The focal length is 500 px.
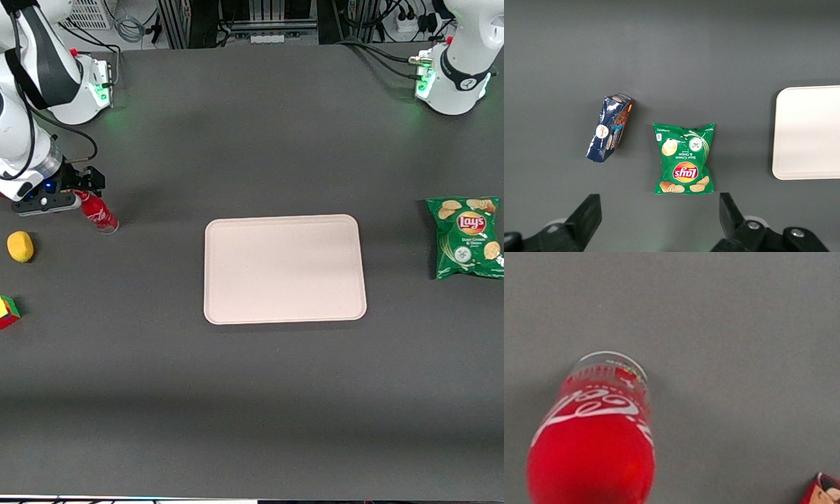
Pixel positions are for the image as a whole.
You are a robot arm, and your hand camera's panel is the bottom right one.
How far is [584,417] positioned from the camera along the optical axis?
20.0 cm

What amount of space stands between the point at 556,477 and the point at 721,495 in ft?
0.570

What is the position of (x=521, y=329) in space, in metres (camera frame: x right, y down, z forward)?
(-0.090, -0.030, 0.291)

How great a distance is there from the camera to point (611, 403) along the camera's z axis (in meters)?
0.213

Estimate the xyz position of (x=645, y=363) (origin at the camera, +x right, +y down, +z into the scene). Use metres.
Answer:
(-0.017, -0.009, 0.304)

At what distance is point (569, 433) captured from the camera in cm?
19.4

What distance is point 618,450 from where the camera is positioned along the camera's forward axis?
0.190m

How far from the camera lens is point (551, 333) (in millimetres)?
293

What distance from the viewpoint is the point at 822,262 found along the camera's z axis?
30.0 cm

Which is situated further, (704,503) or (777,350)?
(704,503)

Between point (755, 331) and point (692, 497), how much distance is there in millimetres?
115

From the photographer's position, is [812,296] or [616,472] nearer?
[616,472]

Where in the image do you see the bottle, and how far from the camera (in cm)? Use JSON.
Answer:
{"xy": [588, 483], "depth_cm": 17.5}

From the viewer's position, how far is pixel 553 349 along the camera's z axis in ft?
0.970

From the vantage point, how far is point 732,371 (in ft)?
1.020

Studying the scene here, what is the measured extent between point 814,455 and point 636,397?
0.146 meters

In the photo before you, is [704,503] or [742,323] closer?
[742,323]

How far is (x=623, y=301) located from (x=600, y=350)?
0.033 meters
